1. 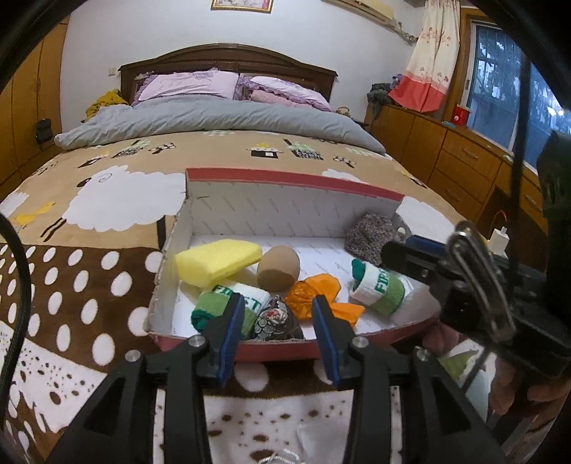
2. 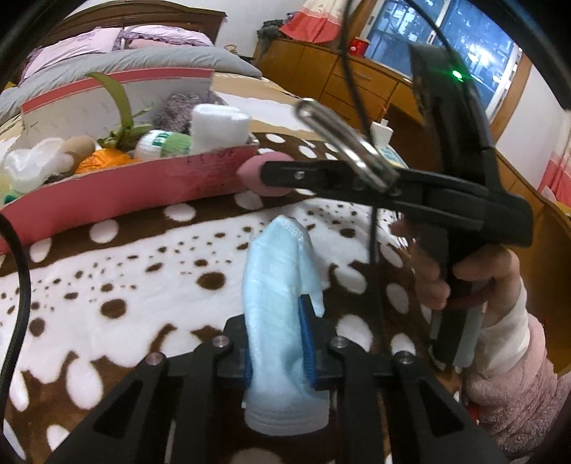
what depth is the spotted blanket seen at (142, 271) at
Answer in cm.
The distance from the camera to the spotted blanket seen at (142, 271) is 12.2 cm.
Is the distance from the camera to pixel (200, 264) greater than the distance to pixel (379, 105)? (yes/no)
no
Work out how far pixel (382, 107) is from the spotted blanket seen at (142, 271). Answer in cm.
The distance of pixel (382, 107) from the spotted blanket seen at (142, 271) is about 148.6 cm.
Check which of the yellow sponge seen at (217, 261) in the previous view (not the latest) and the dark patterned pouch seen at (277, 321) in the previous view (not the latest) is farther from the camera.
Between the dark patterned pouch seen at (277, 321) in the previous view (not the latest) and the yellow sponge seen at (217, 261) in the previous view (not the latest), the one that lies farther from the camera is the yellow sponge.
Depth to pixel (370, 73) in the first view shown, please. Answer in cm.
The camera depth at pixel (370, 73) in the first view shown is 165.3 cm.
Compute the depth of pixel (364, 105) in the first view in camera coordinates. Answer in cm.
Measured from the camera, pixel (364, 105) in the first view is 190.9 cm away.
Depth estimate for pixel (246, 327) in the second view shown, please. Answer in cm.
Pixel (246, 327) in the second view shown lies at roughly 9.0 cm from the camera.
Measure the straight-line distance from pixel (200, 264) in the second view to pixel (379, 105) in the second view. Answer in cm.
The distance from pixel (200, 264) in the second view to pixel (379, 105) in the second view is 146.3 cm.
